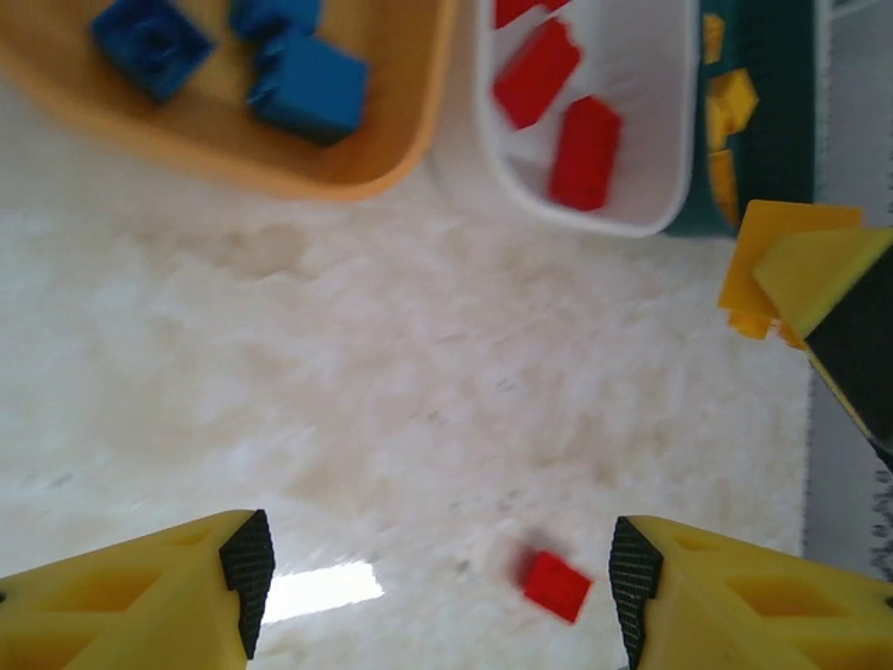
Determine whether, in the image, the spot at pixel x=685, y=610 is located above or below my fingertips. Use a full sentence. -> The spot at pixel x=685, y=610 appears below the fingertips in the image.
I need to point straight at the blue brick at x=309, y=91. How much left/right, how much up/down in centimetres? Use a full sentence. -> Aligning the claw with the blue brick at x=309, y=91 in the gripper's own frame takes 5.6 cm left and 6.5 cm up.
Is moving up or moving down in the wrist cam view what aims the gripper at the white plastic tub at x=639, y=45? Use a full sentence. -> Pointing the TCP at the white plastic tub means moving it in the image up.
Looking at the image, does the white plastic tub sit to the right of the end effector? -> Yes.
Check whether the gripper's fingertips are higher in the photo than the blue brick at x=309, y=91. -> No.
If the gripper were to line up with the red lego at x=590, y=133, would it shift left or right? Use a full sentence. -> To line up with the red lego at x=590, y=133, the gripper must shift right.
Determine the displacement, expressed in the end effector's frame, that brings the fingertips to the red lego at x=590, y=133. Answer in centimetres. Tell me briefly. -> Shift 9.4 cm right, 3.8 cm up and 29.8 cm forward.
